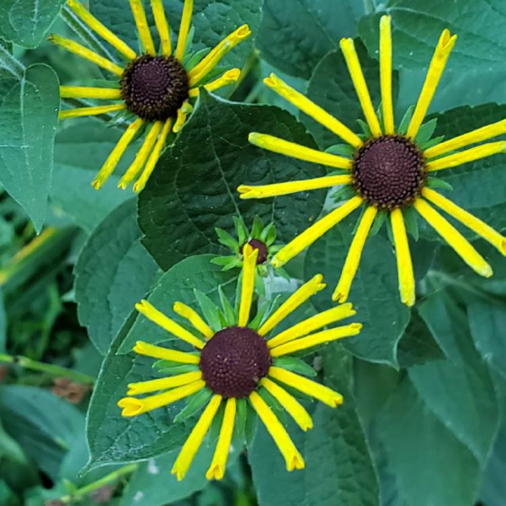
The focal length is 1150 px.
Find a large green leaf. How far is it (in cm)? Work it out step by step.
Pixel: (139, 368)
Edge pixels: (103, 463), (194, 257)
Size in the image = sqrt((194 - 103)^2 + (463 - 257)^2) = 225 px
Actual size: about 5.1 cm
Depth = focal length * actual size / size in the image = 1150 * 5.1 / 225 = 26.1 cm
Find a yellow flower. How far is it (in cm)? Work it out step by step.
Pixel: (239, 370)
Edge pixels: (122, 414), (353, 313)
Size in the image = sqrt((353 - 122)^2 + (414 - 313)^2) = 252 px
Actual size: about 5.3 cm
Depth = focal length * actual size / size in the image = 1150 * 5.3 / 252 = 24.2 cm
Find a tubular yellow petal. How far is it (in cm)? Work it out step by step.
Pixel: (386, 73)
Edge pixels: (384, 15), (389, 134)
Size in the image = sqrt((389 - 384)^2 + (134 - 15)^2) = 119 px
Actual size: about 2.6 cm
Depth = focal length * actual size / size in the image = 1150 * 2.6 / 119 = 25.1 cm
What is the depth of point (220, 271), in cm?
26.2
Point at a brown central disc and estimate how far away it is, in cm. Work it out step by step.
Pixel: (388, 172)
Edge pixels: (351, 173), (426, 171)
Size in the image = sqrt((426 - 351)^2 + (173 - 171)^2) = 75 px
Actual size: about 1.6 cm
Depth = focal length * actual size / size in the image = 1150 * 1.6 / 75 = 24.5 cm
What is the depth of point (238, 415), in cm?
24.5
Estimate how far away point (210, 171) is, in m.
0.272
